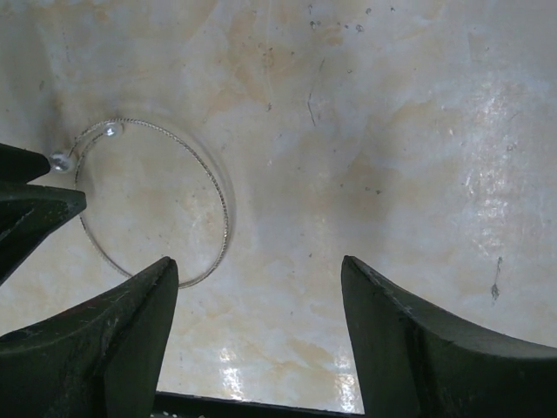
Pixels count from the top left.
[request] Depth to the surface at column 220, row 222, please. Roughly is fine. Tell me briefly.
[reply] From the lens, the surface at column 220, row 222 is about 9 inches away.
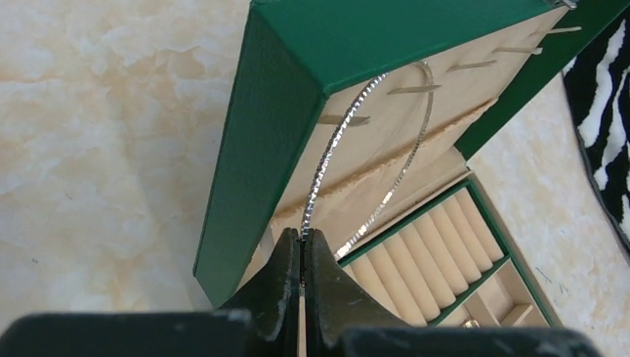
[request] Depth to the green box seen at column 273, row 117, please. Roughly is fine. Tell me briefly.
[reply] From the lens, the green box seen at column 273, row 117 is about 4 inches away.
